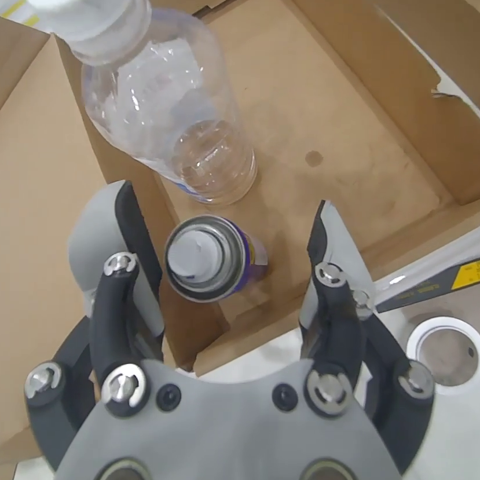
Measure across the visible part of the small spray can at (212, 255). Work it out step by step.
True span ≈ 4.0 cm
Opposite edges: (194, 218), (232, 294)
Span in the image = √((232 - 194)² + (294 - 218)²) = 85 px
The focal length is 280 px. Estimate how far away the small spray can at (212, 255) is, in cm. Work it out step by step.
Depth = focal length × true span / span in the image = 280 × 4.0 / 85 = 13.2 cm
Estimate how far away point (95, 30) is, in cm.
8.0
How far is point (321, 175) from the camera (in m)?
0.225
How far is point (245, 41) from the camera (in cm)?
27.1
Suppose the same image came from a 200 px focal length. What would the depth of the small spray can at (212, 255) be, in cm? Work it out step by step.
Depth = focal length × true span / span in the image = 200 × 4.0 / 85 = 9.4 cm
